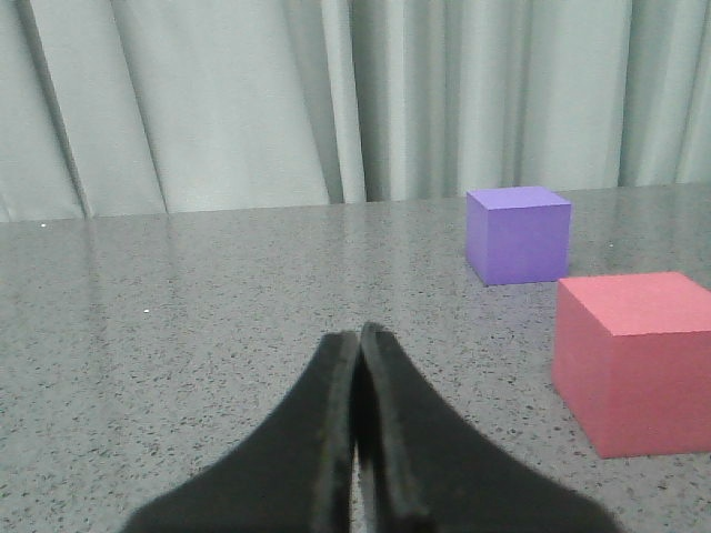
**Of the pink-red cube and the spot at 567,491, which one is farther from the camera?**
The pink-red cube

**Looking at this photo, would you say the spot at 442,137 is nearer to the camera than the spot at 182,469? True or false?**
False

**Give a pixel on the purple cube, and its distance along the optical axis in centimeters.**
519,233, 39.5 centimetres

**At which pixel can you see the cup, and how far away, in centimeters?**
No cup in this image

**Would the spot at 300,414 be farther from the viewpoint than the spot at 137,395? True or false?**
False

